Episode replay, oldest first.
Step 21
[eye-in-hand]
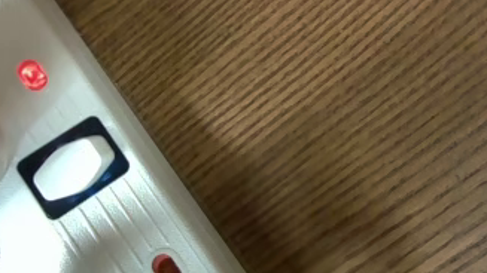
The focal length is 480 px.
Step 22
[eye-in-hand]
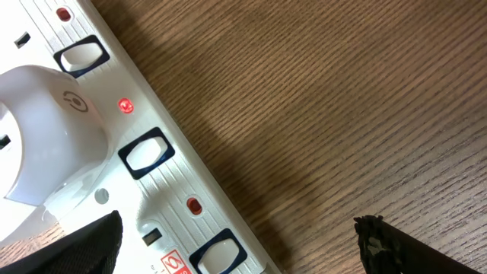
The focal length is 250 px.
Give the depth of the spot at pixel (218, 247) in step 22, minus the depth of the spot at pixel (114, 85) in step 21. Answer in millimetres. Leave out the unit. -27
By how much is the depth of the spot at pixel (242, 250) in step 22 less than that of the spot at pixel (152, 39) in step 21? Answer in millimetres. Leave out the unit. 26
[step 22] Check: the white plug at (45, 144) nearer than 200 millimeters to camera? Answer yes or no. yes
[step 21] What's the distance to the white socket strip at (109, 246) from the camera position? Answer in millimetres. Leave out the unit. 108
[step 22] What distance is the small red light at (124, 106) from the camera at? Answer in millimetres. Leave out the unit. 111
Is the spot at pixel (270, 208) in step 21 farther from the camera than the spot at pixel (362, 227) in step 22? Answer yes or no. yes
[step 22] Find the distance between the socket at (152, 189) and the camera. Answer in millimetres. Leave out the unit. 108
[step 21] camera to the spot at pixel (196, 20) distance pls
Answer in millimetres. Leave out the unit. 128
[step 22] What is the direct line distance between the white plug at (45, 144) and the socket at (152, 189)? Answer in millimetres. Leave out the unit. 43
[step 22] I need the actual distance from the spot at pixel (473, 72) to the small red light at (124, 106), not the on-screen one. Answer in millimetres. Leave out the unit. 157
